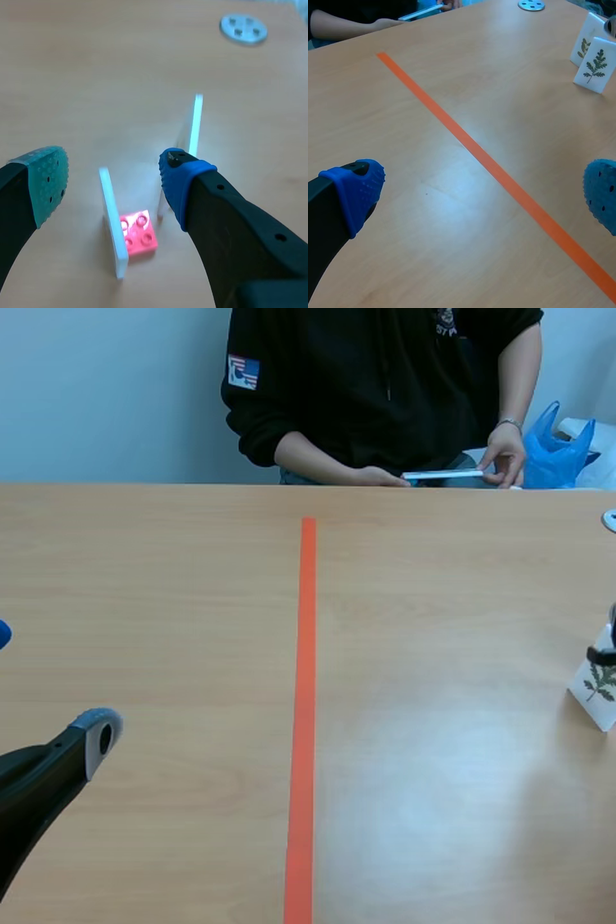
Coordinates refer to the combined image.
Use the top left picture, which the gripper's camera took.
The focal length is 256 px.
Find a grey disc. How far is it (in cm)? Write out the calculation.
Location: (244, 26)
Opposite edges: (220, 22), (267, 35)
Size in pixels = sqrt((267 - 220)^2 + (35 - 22)^2) = 49 px
Actual size ≈ 8.3 cm
Depth = focal length * actual size / size in pixels = 256 * 8.3 / 49 = 43.4 cm
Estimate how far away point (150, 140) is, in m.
0.30
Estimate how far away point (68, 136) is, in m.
0.29
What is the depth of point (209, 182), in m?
0.07
